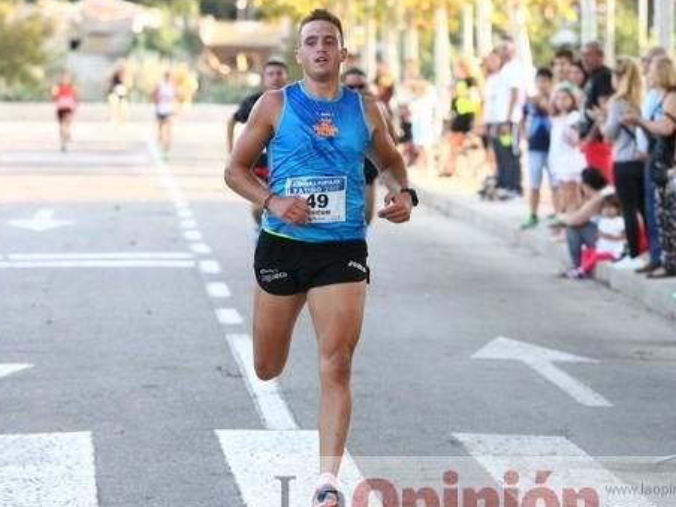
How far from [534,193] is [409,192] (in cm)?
1572

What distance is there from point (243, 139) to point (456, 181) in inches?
1009

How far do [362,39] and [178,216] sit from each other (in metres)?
36.2

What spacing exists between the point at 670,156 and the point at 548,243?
4902mm

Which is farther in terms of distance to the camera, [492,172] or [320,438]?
[492,172]

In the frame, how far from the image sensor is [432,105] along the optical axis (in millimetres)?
36687

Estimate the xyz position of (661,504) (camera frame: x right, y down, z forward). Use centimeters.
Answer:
(131, 102, 885)

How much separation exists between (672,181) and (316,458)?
8.65 metres

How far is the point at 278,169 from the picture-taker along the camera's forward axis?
8601 mm

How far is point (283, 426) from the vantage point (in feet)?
35.2

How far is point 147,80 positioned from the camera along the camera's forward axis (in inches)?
3115

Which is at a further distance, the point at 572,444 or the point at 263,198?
the point at 572,444

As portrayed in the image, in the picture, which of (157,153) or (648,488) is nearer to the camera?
(648,488)

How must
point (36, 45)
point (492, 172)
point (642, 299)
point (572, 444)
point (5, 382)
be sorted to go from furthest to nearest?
1. point (36, 45)
2. point (492, 172)
3. point (642, 299)
4. point (5, 382)
5. point (572, 444)

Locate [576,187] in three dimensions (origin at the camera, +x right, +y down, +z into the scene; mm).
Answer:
(2474, -682, 22656)

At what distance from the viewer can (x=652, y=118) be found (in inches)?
695

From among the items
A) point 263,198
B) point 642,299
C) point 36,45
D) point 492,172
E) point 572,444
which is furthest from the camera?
point 36,45

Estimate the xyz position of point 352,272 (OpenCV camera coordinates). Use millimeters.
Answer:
(56, 76, 8578)

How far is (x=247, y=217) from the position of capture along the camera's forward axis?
87.1 ft

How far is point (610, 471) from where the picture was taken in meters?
9.66

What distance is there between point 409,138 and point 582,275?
20651mm

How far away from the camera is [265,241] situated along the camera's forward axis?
8680mm

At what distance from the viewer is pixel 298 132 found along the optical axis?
855cm
